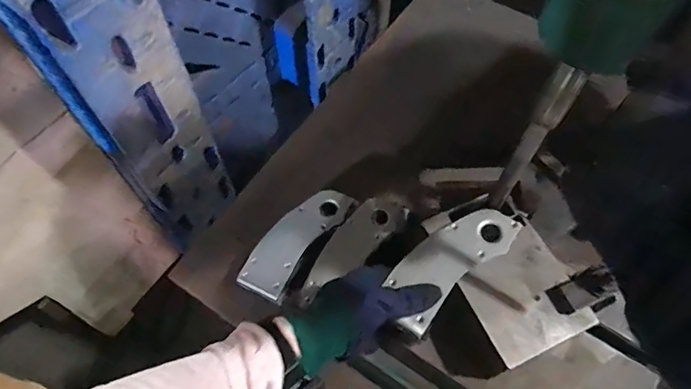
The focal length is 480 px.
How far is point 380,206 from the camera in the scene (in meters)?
0.654

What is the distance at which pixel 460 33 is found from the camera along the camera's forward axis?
2.670 ft

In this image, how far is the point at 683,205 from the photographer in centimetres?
22.3

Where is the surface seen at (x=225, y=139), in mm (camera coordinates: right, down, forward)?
(-274, -124, 1087)

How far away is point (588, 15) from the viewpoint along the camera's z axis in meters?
0.303

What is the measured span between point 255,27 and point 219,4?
0.395ft

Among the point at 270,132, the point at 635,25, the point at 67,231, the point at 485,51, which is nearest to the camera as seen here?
the point at 635,25

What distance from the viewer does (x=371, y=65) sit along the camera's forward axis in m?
0.824

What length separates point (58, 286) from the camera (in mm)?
1001

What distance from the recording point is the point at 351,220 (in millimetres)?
642

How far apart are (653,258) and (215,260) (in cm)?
62.5

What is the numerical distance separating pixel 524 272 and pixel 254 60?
0.727 metres

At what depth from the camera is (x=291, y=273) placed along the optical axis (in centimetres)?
62.4

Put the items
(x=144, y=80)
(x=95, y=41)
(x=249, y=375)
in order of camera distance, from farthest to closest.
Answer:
1. (x=144, y=80)
2. (x=95, y=41)
3. (x=249, y=375)

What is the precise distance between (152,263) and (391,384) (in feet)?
2.733

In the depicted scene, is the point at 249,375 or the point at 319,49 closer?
the point at 249,375

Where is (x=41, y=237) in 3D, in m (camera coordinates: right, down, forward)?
(-0.550, 0.079, 0.867)

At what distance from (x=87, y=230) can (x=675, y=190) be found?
3.356 feet

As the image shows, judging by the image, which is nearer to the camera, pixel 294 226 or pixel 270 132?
pixel 294 226

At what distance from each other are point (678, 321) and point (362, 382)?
453 mm

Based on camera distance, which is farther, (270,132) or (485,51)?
(270,132)

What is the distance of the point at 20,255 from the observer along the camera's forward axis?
0.844 meters

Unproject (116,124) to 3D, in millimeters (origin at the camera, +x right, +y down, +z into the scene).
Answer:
(-317, -97, 661)
